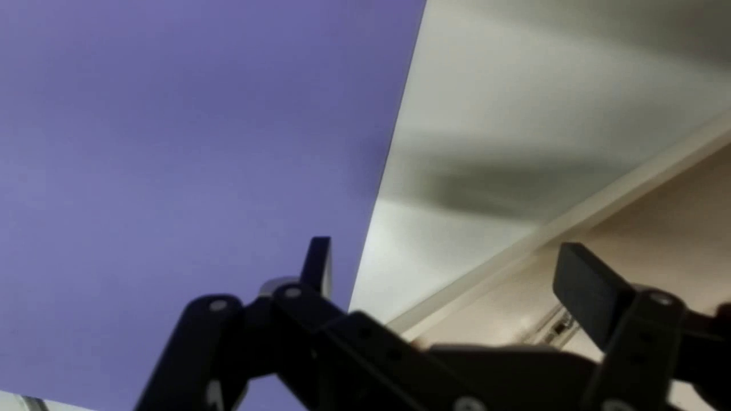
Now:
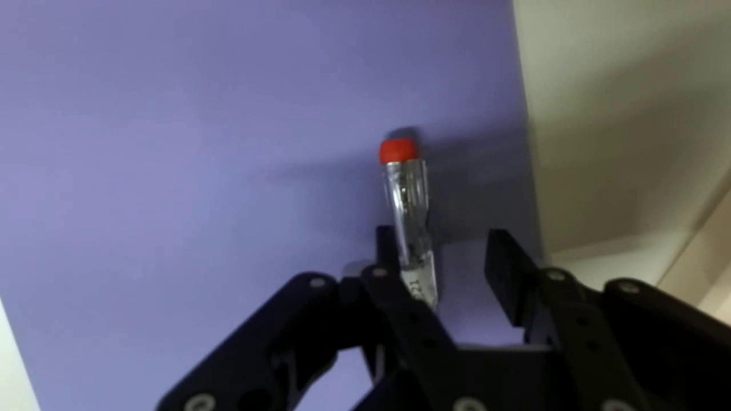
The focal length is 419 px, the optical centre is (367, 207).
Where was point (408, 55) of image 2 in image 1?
[325, 63]
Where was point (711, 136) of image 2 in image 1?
[503, 214]
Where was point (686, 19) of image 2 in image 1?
[517, 127]
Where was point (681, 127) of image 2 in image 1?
[487, 199]
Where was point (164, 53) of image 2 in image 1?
out of view
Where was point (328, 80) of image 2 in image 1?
[263, 54]
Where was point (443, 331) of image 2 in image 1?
on the gripper
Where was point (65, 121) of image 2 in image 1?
out of view
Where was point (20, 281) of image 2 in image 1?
out of view
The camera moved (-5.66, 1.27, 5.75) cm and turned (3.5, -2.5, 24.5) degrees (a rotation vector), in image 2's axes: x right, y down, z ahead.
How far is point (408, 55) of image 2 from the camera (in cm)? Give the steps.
Match in image 1: (325, 63)
Lens distortion: small
With the camera's turn undone = (325, 63) rotated by (-3.5, 2.5, -24.5) degrees = (294, 117)
Shift in x = 294 - 408 = -114 px
Pixels from centre = 294 - 367 = -73 px
Depth = (focal length · move right - pixels from centre · move ahead) / shift = (419 · (-5.66) - (-73) · 5.75) / (-114) = (-2371.54 - (-419.75)) / (-114) = -1951.79 / (-114) = 17.1 cm
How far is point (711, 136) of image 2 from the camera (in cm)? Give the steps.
Match in image 1: (503, 214)
Lens distortion: small
With the camera's turn undone = (503, 214) rotated by (-3.5, 2.5, -24.5) degrees = (519, 177)
Shift in x = 519 - 711 = -192 px
Pixels from centre = 519 - 367 = 152 px
Depth = (focal length · move right - pixels from centre · move ahead) / shift = (419 · (-5.66) - 152 · 5.75) / (-192) = (-2371.54 - 874) / (-192) = -3245.54 / (-192) = 16.9 cm
